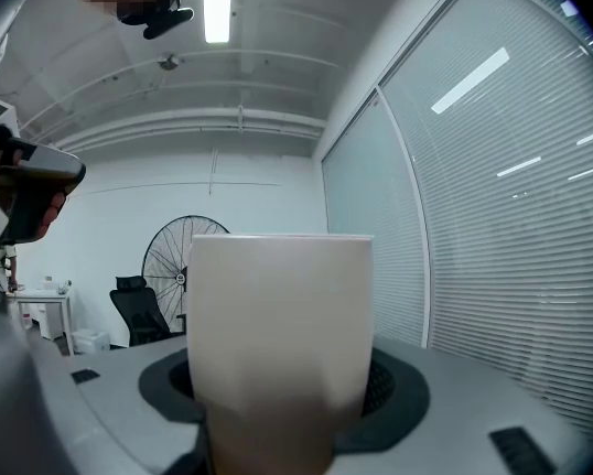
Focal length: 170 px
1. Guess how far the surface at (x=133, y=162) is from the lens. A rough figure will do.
~1.65 m
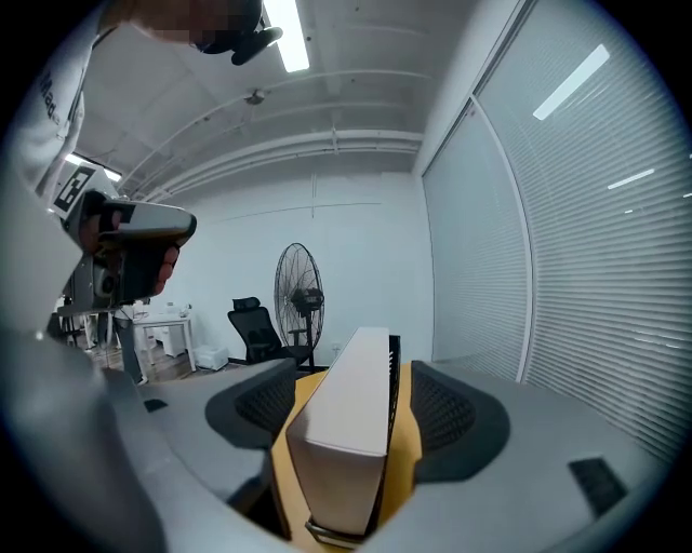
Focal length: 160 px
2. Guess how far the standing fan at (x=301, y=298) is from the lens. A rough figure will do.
~1.14 m
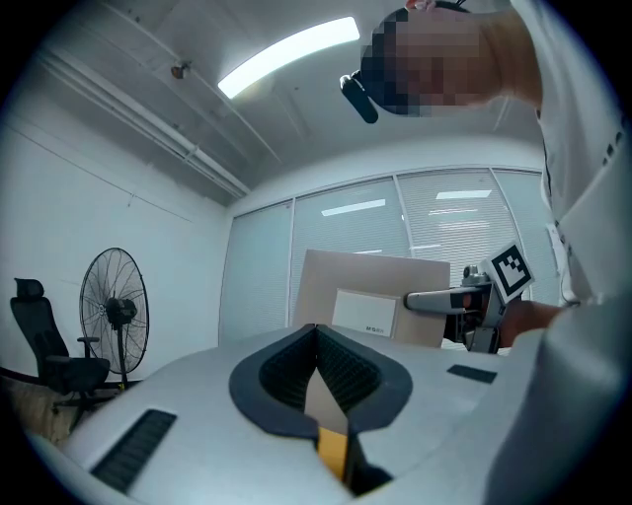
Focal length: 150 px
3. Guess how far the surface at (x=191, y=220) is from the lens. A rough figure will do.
~1.76 m
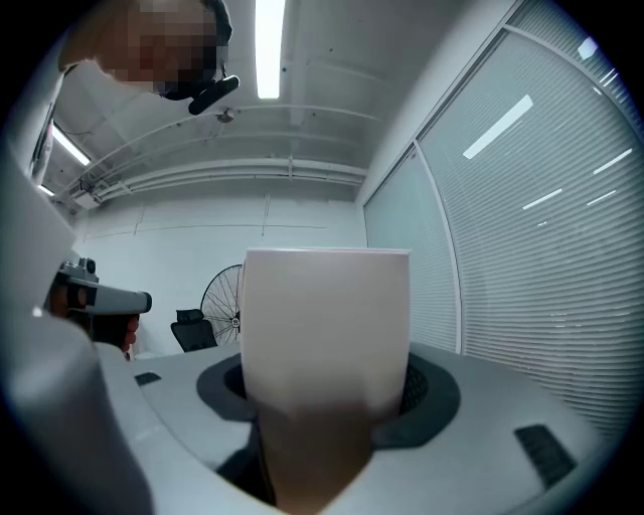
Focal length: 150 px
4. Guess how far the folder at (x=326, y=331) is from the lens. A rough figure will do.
~0.07 m
